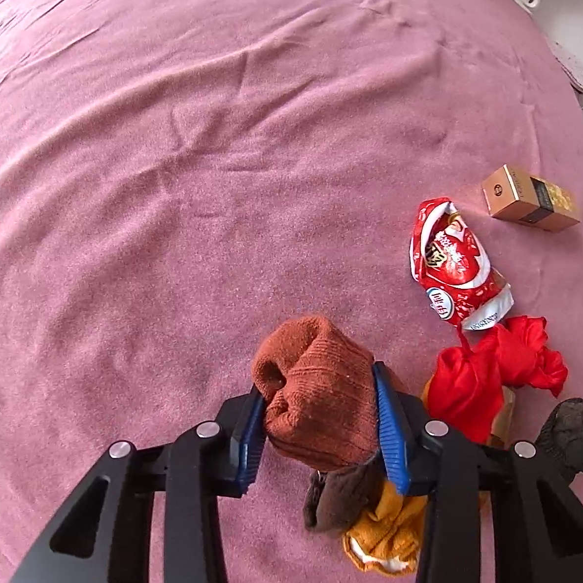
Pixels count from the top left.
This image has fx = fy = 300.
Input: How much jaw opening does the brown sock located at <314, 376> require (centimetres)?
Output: Probably around 3.7 centimeters.
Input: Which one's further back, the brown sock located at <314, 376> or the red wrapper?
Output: It's the red wrapper.
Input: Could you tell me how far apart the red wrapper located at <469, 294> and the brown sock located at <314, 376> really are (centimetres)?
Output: Roughly 13.1 centimeters.
